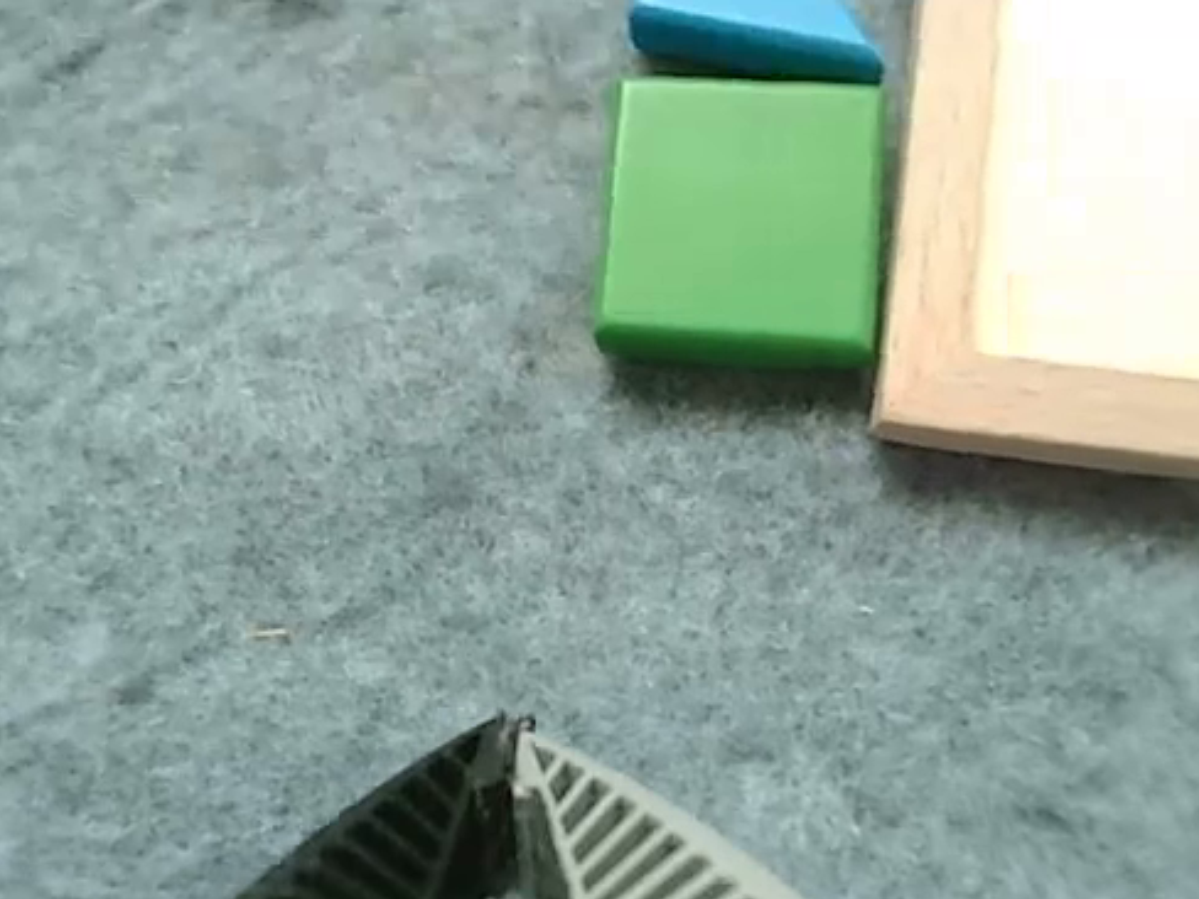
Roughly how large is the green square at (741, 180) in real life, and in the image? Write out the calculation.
Physical size: about 3.6 cm
Edge pixels: (734, 362), (746, 83)
Size in pixels = sqrt((746 - 734)^2 + (362 - 83)^2) = 279 px
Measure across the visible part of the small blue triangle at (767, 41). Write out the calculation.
Physical size: about 3.1 cm
Edge pixels: (632, 41), (868, 41)
Size in pixels = 868 - 632 = 236 px
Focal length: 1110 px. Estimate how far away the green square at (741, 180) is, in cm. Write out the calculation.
Depth = focal length * physical size / size in pixels = 1110 * 3.6 / 279 = 14.3 cm
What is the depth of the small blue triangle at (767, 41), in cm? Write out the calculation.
Depth = focal length * physical size / size in pixels = 1110 * 3.1 / 236 = 14.6 cm
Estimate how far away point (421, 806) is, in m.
0.117
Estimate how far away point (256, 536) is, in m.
0.153
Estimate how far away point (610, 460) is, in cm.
14.9
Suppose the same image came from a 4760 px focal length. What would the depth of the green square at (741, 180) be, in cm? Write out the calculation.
Depth = focal length * physical size / size in pixels = 4760 * 3.6 / 279 = 61.4 cm
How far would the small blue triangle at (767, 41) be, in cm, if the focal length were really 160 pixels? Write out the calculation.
Depth = focal length * physical size / size in pixels = 160 * 3.1 / 236 = 2.1 cm
